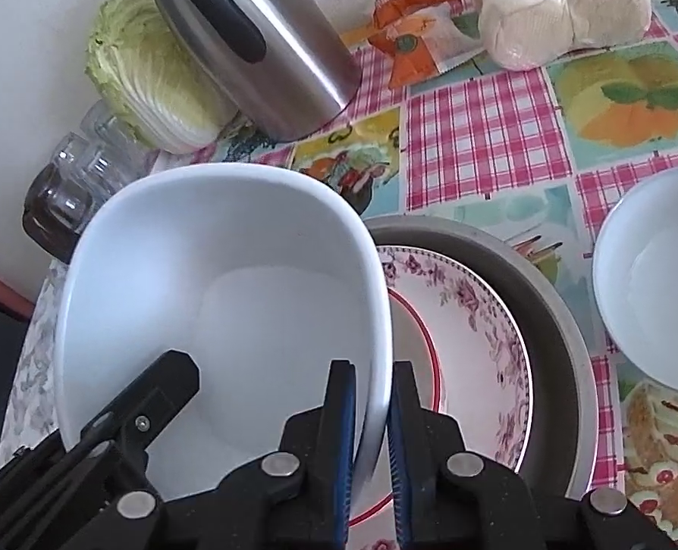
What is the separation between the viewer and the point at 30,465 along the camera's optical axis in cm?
13.4

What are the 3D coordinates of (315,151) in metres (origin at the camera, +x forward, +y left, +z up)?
(0.426, 0.022, 0.115)

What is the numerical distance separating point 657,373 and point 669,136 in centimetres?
17.8

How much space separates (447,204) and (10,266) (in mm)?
1451

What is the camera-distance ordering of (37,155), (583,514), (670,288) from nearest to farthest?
(583,514) → (670,288) → (37,155)

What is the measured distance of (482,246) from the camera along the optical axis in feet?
0.728

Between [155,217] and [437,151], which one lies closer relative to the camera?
[155,217]

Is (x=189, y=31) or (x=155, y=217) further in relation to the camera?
(x=189, y=31)

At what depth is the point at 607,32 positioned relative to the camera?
28.5 centimetres

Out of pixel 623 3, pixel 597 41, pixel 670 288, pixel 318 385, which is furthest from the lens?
pixel 597 41

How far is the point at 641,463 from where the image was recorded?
0.599 feet

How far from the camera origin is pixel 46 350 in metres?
0.553

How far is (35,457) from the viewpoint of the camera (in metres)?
0.139

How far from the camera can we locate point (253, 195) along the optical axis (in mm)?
141

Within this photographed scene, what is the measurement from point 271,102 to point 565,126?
0.267 m

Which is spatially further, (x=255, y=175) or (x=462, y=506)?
(x=255, y=175)

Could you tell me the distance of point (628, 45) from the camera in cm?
29.1

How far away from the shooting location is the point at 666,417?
185 millimetres

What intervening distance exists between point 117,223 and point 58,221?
536 mm

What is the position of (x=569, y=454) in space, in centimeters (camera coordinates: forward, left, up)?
(16.1, -9.1, -7.3)

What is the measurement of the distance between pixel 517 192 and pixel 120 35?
395 millimetres

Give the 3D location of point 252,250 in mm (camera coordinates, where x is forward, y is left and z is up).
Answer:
(168, 32, 9)

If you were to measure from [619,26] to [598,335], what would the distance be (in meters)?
0.245
